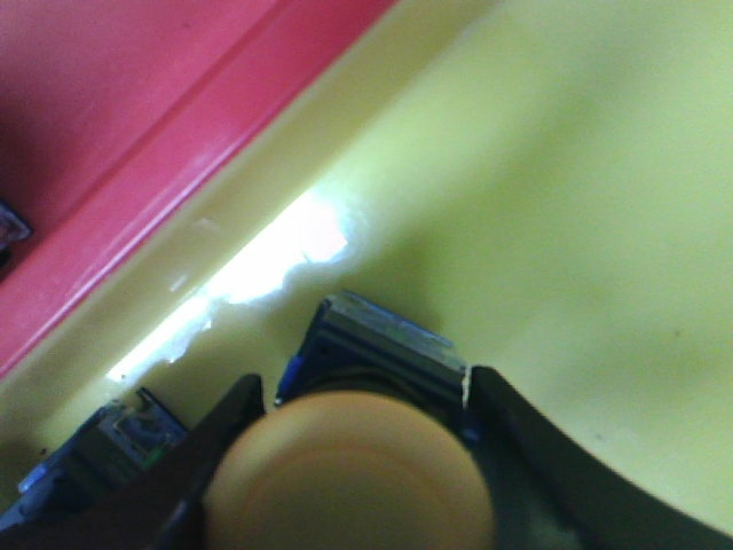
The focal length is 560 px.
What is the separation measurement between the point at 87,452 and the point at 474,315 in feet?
0.331

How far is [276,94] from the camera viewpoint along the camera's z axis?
11.4 cm

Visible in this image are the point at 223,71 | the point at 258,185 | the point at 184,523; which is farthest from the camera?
the point at 258,185

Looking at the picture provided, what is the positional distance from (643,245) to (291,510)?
0.388 ft

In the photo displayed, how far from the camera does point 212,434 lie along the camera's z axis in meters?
0.086

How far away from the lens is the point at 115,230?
119 mm

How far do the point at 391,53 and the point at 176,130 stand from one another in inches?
2.12

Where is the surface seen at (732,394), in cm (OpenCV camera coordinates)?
(9.9, 3.6, 15.2)

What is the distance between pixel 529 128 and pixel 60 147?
12.1 cm

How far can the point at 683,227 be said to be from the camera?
14.7 cm

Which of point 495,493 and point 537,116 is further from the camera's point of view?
point 537,116

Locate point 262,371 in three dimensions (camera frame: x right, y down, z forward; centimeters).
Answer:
(-2.7, 3.0, 15.5)

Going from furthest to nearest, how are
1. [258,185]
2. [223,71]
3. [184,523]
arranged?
[258,185]
[223,71]
[184,523]

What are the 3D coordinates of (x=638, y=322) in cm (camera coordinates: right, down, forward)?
(7.3, 1.6, 15.1)

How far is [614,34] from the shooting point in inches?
5.57

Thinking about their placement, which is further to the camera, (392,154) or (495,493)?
(392,154)

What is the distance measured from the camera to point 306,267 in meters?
0.151

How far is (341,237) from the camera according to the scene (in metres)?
0.149

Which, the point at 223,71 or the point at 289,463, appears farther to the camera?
the point at 223,71

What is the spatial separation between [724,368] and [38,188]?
0.612 ft

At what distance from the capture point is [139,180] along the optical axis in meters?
0.117

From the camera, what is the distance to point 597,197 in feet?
0.481

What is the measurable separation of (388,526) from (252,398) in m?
0.045
